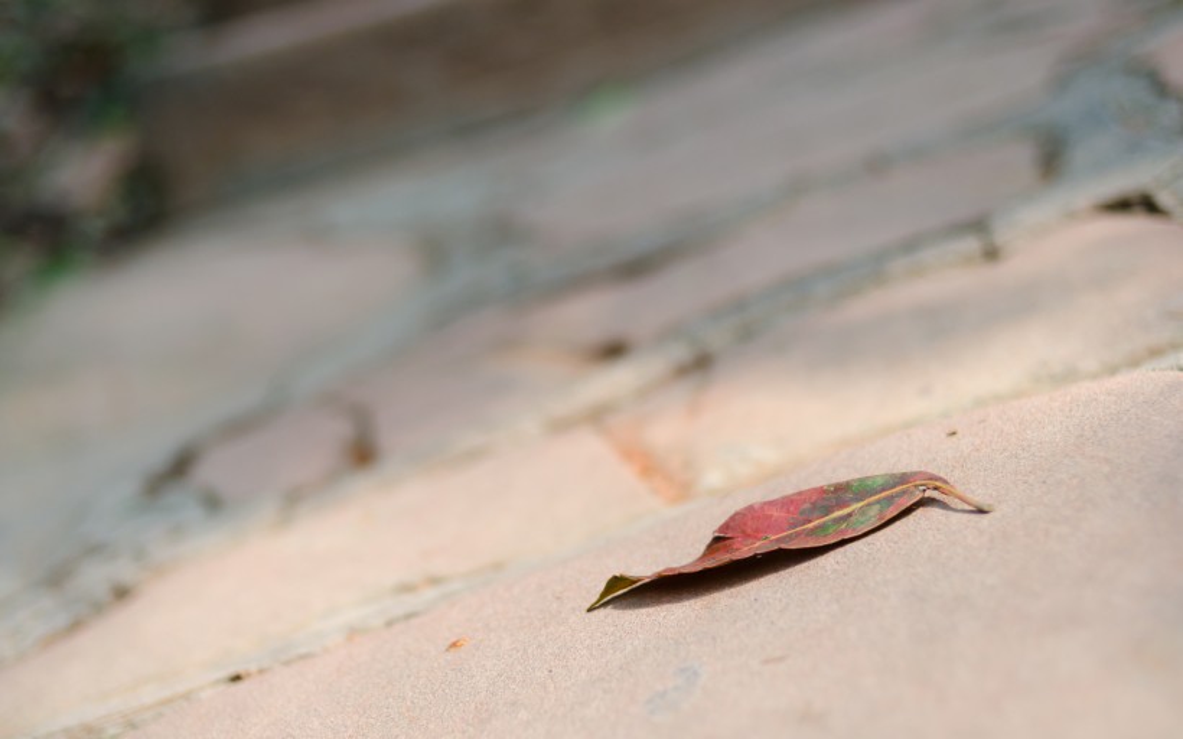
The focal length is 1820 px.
Relative to the camera, the pink-toned stone located at column 794, row 243 is deeper than the red leaf located at column 804, row 521 by 8.7 in.
The distance between the lens and the point at column 1149, row 611 is 11.7 in.
Going straight from the red leaf located at column 804, row 521 to the pink-toned stone located at column 794, row 243 covers 9.2 in.
The distance from the camera to the point at column 1003, row 516 is 13.3 in.
As the crow flies, the point at column 1003, row 516 to the point at column 1177, row 580 is 1.7 in.
Seen from the camera, the point at column 950, row 580 lies at a depth of 12.7 in.
